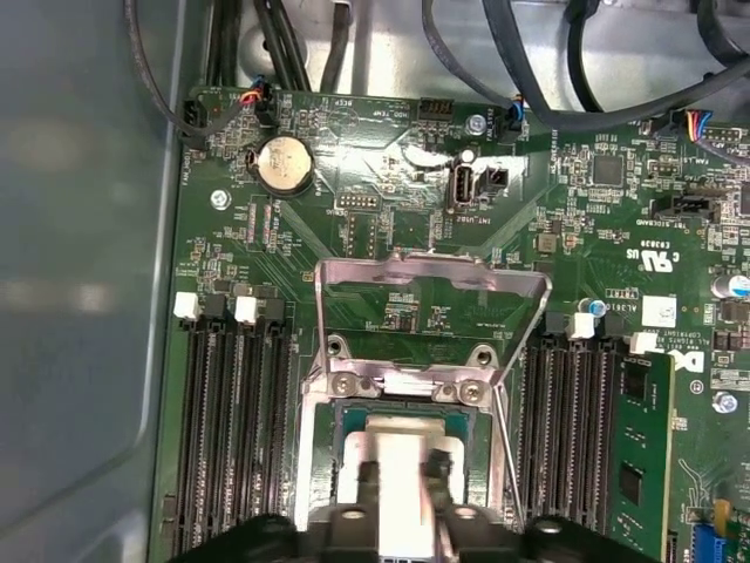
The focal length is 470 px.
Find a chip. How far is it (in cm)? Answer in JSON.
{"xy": [607, 167], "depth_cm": 17.7}
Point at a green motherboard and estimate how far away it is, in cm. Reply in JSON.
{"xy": [628, 217], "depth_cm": 17.7}
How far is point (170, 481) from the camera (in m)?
0.168
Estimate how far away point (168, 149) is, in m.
0.168
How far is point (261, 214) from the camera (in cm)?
17.5
